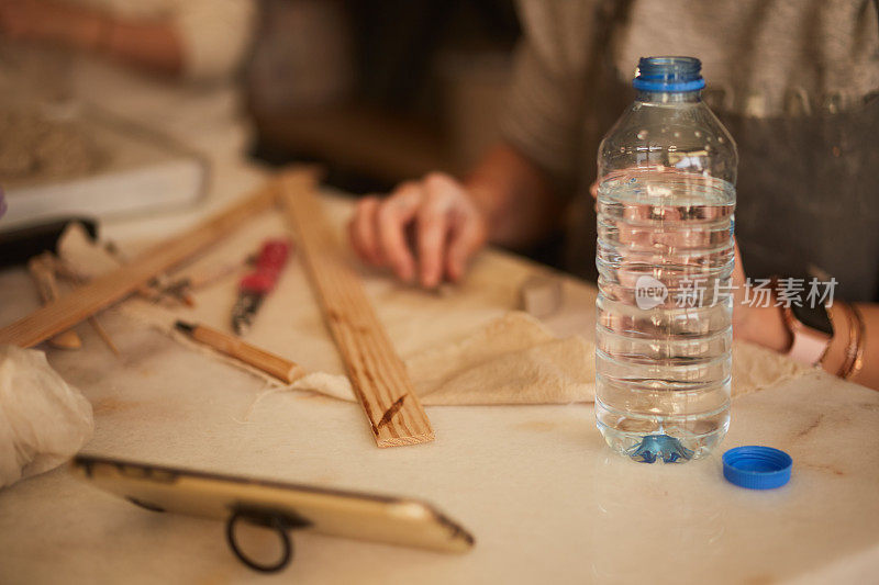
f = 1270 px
[request] how far is it the red-handled tool @ [258, 283] to the gold phone case @ [275, 505]
Give it in inches.
[reply] 11.6
[request] how far is it the plastic water bottle @ [665, 271] to point [522, 383]
Give it in inches.
[reply] 3.8
[request] how far is it point [648, 260] to point [375, 228]
Give it in inches.
[reply] 9.7
[request] Is point [522, 383] located more distant from the camera compared to point [375, 228]?
[reply] No.
